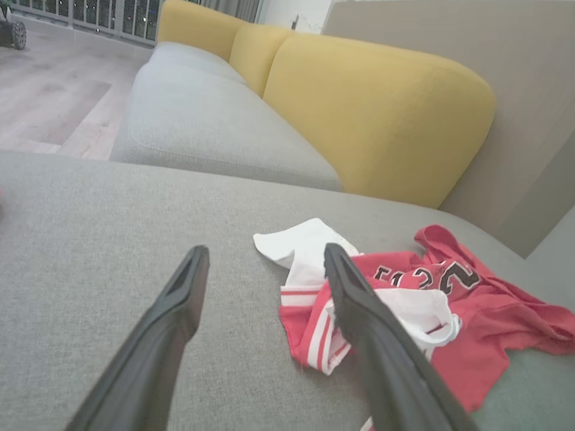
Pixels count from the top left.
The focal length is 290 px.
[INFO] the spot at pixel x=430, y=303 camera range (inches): 9.8
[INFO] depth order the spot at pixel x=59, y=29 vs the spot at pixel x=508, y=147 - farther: spot at pixel x=59, y=29
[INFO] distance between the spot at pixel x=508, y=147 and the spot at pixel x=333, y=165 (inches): 17.3
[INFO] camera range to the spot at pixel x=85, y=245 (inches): 9.6
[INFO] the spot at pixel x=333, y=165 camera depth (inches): 35.0
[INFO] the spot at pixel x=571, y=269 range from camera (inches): 32.3
